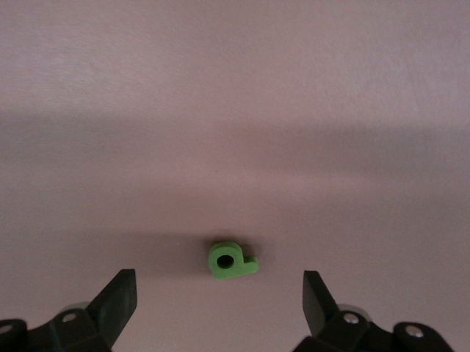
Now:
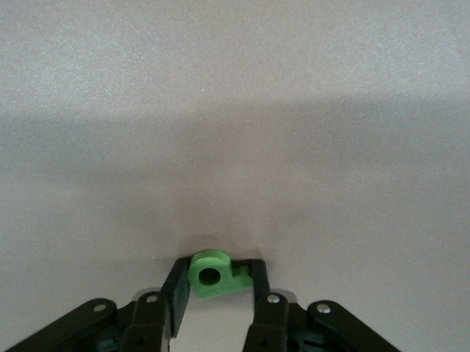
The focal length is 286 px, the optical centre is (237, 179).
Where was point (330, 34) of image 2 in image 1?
[323, 78]
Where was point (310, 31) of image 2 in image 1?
[308, 75]
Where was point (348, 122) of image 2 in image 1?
[334, 143]
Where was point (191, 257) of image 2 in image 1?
[210, 244]
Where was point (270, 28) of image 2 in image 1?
[280, 71]
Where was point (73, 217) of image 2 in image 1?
[117, 207]
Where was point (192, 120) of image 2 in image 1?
[218, 136]
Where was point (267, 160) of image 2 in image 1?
[273, 168]
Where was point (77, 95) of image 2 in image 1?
[130, 113]
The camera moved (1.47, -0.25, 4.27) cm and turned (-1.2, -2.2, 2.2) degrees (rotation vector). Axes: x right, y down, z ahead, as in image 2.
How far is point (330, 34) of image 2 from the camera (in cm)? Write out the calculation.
Same point in image 1: (323, 78)
Lens distortion: small
With the camera's turn undone = (323, 78) rotated by (1.2, 2.2, -2.2) degrees = (332, 66)
Shift in y = 66 − 34 = 32 px
Pixels from centre = 66 − 179 = -113 px
Depth = (focal length × move down − pixels from centre × move ahead) ÷ shift = (286 × (-0.25) − (-113) × 4.27) ÷ 32 = (-71.5 − (-482.51)) ÷ 32 = 411.01 ÷ 32 = 12.8 cm
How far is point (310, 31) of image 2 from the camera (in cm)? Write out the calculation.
Same point in image 1: (308, 75)
Lens distortion: small
With the camera's turn undone = (308, 75) rotated by (1.2, 2.2, -2.2) degrees = (316, 64)
Shift in y = 64 − 31 = 33 px
Pixels from centre = 64 − 179 = -115 px
Depth = (focal length × move down − pixels from centre × move ahead) ÷ shift = (286 × (-0.25) − (-115) × 4.27) ÷ 33 = (-71.5 − (-491.05)) ÷ 33 = 419.55 ÷ 33 = 12.7 cm
